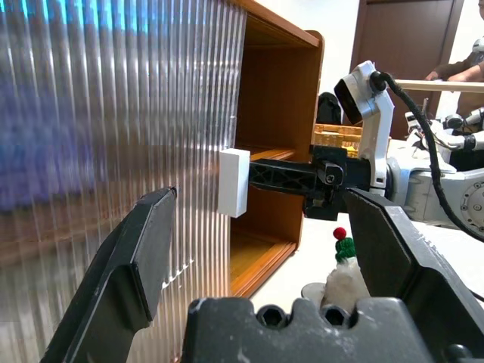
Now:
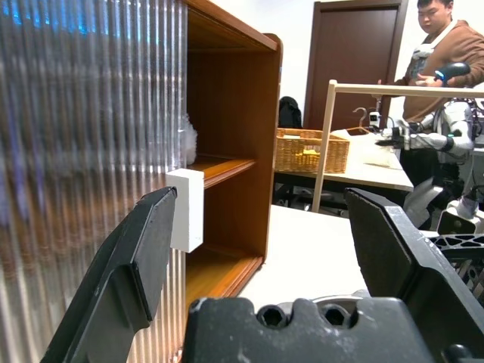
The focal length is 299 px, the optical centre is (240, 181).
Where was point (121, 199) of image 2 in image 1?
[179, 172]
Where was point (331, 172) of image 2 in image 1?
hidden
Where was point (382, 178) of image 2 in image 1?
hidden
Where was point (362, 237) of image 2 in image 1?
on the gripper
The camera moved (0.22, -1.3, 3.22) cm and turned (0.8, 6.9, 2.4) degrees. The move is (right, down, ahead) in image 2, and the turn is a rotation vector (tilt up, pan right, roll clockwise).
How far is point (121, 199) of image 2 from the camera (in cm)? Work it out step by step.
Match in image 1: (179, 172)
Lens distortion: small
Corrected for the turn = (179, 172) rotated by (-0.8, -6.9, -2.4) degrees = (140, 179)
Disparity in y = 179 − 199 = -20 px
Pixels from centre = 179 − 181 = -2 px
Depth = (focal length × move down − pixels from centre × move ahead) ÷ disparity = (299 × (-1.3) − (-2) × 3.22) ÷ (-20) = (-388.7 − (-6.44)) ÷ (-20) = -382.26 ÷ (-20) = 19.1 cm
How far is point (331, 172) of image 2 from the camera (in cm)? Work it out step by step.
Match in image 1: hidden, so can't triangulate
Depth by eye ≈ 108.0 cm
